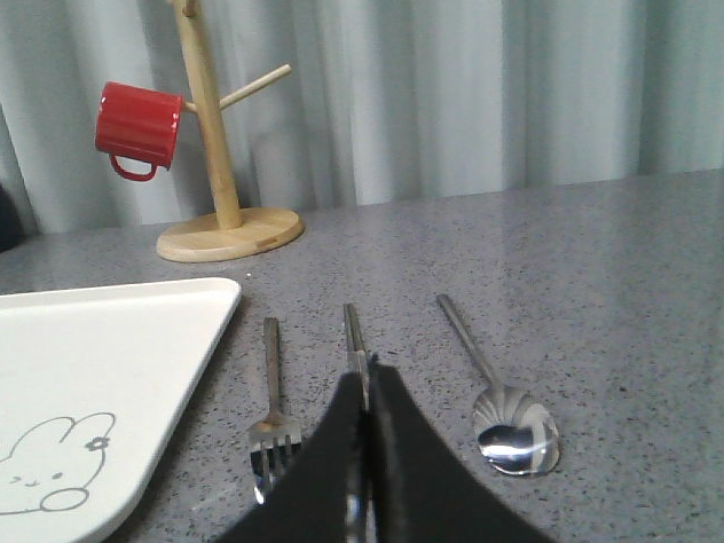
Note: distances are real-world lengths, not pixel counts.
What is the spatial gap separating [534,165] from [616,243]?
223 mm

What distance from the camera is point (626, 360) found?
0.314 m

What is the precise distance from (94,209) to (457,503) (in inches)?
28.18

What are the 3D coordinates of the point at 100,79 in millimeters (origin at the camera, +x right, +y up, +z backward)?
(-293, 215, -630)

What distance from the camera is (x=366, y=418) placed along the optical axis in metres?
0.093

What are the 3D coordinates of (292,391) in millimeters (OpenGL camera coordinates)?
(-39, -67, -316)

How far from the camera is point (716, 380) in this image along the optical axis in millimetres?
290

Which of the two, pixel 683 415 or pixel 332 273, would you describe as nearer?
pixel 683 415

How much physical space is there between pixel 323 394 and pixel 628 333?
184mm

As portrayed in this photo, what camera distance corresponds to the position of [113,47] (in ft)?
1.994

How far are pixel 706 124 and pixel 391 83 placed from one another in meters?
0.362

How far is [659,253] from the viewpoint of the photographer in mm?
448

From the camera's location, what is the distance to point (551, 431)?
0.866 feet

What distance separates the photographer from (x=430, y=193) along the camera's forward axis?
68.3 cm

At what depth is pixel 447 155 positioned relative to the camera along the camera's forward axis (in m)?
0.664

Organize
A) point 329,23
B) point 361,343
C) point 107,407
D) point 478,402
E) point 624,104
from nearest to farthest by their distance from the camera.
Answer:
point 478,402 → point 107,407 → point 361,343 → point 329,23 → point 624,104

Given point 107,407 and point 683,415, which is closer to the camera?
point 683,415

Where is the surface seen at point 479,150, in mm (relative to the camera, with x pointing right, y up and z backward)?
(137, 141, -656)

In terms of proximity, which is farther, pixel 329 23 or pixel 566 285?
pixel 329 23

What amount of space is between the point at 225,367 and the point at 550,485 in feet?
0.651

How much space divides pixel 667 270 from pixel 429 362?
21.0 centimetres

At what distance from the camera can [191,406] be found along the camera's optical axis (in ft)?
1.022

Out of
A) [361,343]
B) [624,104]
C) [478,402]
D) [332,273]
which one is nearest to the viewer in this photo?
[478,402]
